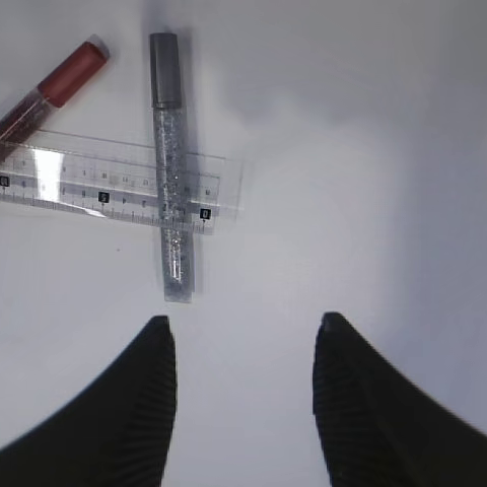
(1) move needed by the fingertips to reach the silver glitter glue pen at 164,50, gripper frame
Use mm. No need to be exact.
Solution: left by 32, up by 52, forward by 137
(2) Is the ruler at 98,178 within a radius of 300 mm around the gripper fingertips?
Solution: Yes
